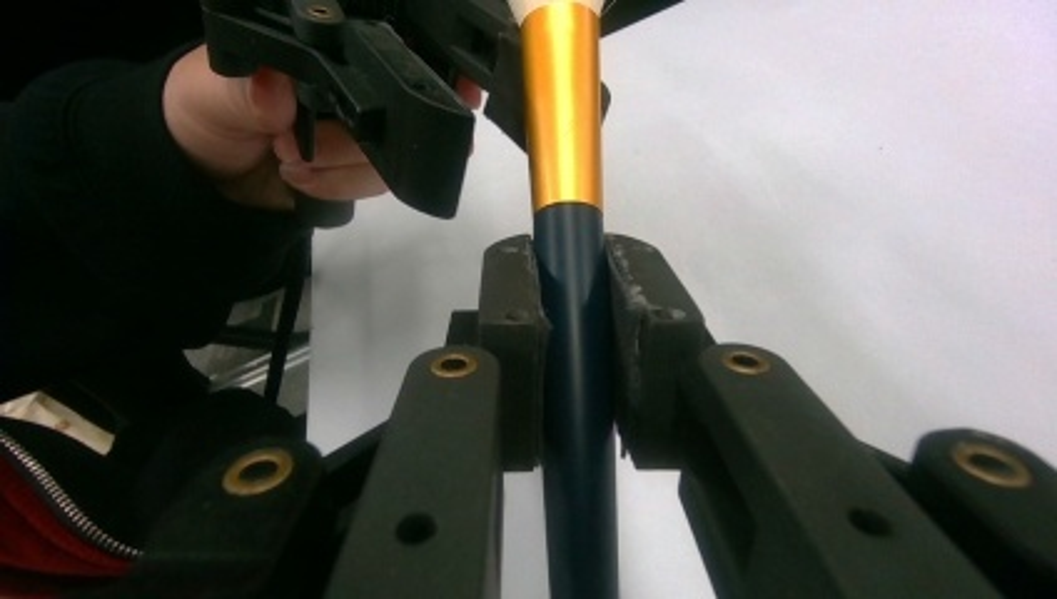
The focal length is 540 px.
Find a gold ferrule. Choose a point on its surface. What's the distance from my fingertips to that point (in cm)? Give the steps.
Where the fingertips would meet: pixel (570, 331), depth ≈ 11.2 cm
Gold ferrule: pixel (559, 28), depth ≈ 9.7 cm
Ahead = object depth - fingertip depth = 9.7 - 11.2 = -1.5 cm
Right of the fingertips ≈ -0.3 cm
Down from the fingertips ≈ -5.5 cm
Distance = sqrt(ahead^2 + right^2 + down^2) = sqrt((-1.5)^2 + (-0.3)^2 + (-5.5)^2) = 5.7 cm
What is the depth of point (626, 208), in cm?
30.4
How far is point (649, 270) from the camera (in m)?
0.088
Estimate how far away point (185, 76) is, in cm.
20.1
